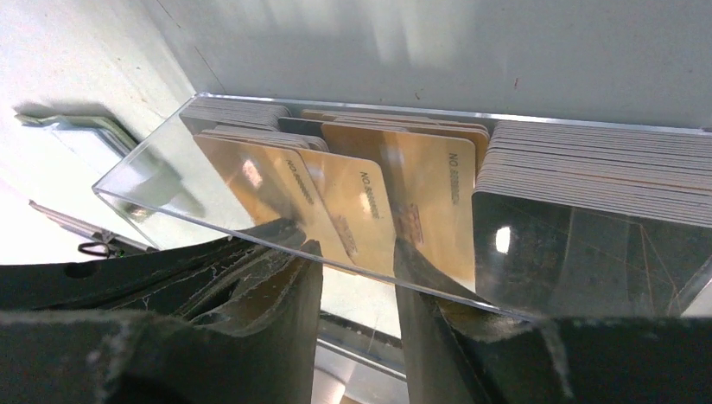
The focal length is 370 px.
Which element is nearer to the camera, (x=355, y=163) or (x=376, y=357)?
(x=355, y=163)

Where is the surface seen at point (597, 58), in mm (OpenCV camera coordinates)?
(58, -34, 88)

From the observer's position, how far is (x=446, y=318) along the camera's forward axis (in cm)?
7.1

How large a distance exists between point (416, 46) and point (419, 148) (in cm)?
3.0

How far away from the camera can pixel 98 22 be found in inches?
6.51

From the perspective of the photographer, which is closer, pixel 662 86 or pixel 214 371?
pixel 214 371

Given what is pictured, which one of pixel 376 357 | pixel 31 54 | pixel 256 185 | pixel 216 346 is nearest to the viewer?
pixel 216 346

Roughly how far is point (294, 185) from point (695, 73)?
11.0cm

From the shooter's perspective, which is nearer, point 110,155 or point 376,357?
point 110,155

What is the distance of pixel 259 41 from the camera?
132mm

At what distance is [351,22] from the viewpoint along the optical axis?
0.362 ft

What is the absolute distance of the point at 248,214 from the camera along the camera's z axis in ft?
0.416

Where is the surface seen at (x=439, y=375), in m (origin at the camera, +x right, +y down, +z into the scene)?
(0.016, 0.032, 0.069)

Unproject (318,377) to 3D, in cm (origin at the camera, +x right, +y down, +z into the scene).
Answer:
(-7.0, 32.9, 69.4)

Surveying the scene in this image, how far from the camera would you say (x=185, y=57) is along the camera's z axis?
0.158 meters

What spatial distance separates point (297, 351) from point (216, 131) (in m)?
0.095

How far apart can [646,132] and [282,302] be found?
3.84 inches

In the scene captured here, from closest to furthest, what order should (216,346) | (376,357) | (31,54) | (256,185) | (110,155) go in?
(216,346) → (256,185) → (31,54) → (110,155) → (376,357)

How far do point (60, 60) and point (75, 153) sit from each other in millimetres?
120

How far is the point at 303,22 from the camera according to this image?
0.386 feet

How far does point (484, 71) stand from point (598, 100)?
3.0 cm

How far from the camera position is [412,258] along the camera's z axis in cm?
11.4

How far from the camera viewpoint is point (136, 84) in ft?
0.632
